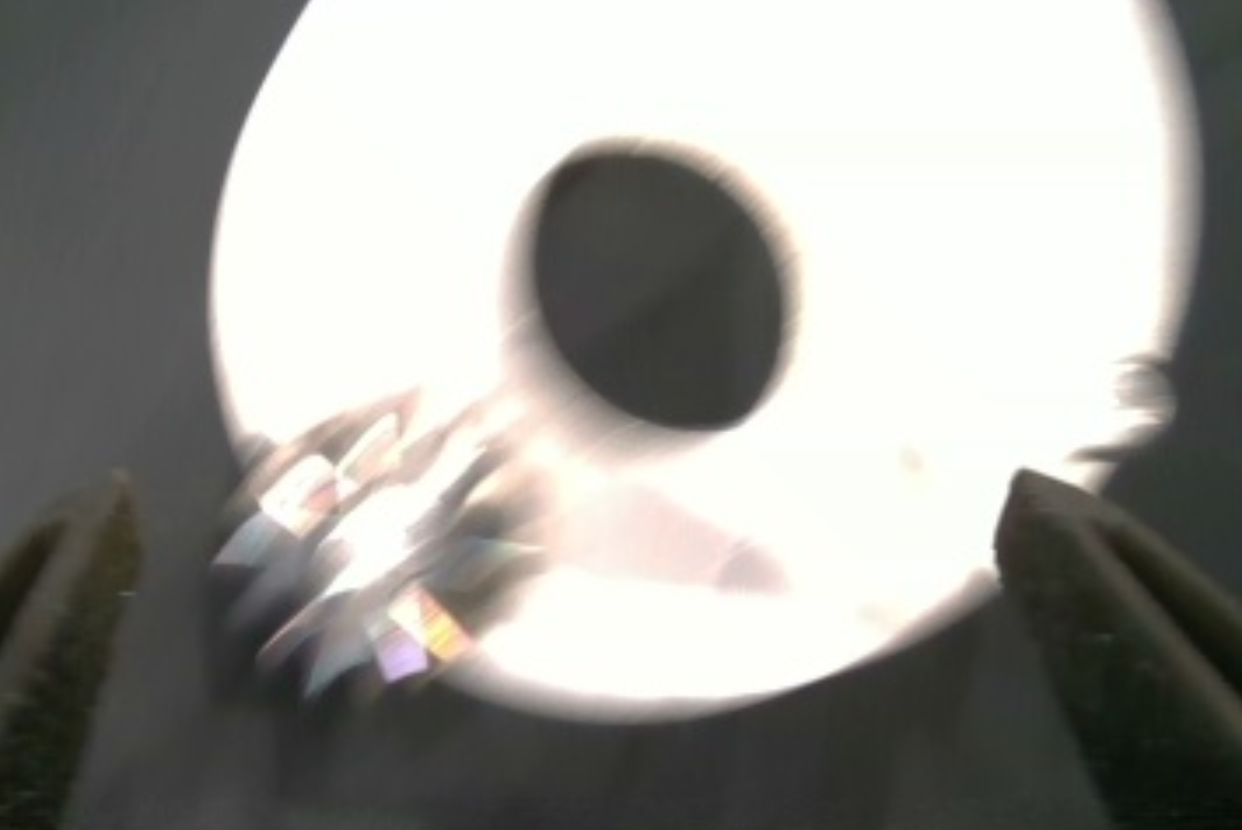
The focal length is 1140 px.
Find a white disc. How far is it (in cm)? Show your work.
Pixel: (911, 78)
Endpoints: (215, 322), (1173, 322)
Apparent size = 1173 − 215 = 958 px
Real size ≈ 14.8 cm
Depth = focal length × real size / apparent size = 1140 × 14.8 / 958 = 17.6 cm
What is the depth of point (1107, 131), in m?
0.162
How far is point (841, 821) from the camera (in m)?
0.198
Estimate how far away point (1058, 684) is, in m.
0.112
